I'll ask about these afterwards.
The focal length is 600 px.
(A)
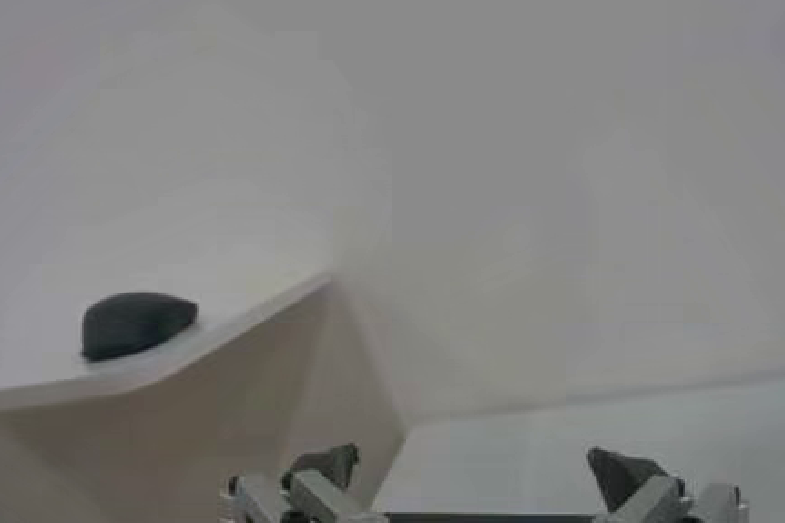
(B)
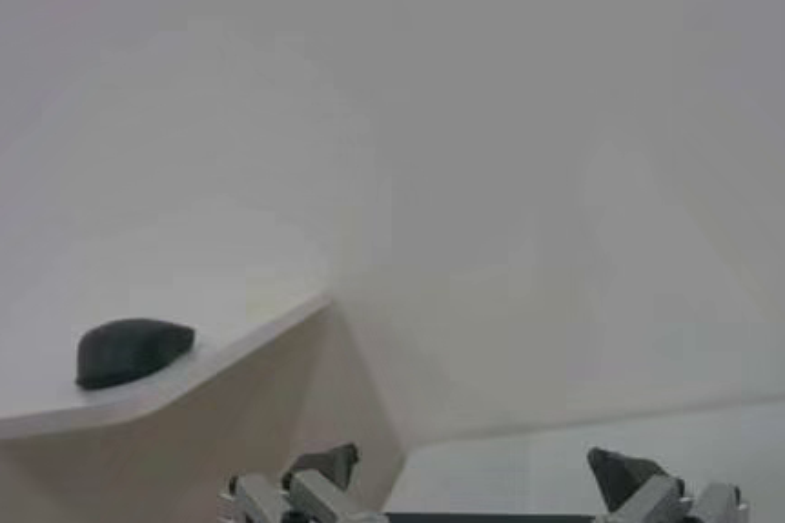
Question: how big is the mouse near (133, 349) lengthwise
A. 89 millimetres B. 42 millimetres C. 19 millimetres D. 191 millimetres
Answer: A

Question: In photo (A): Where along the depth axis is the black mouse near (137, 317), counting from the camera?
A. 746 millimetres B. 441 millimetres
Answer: B

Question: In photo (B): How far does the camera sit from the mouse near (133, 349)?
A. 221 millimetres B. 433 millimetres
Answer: B

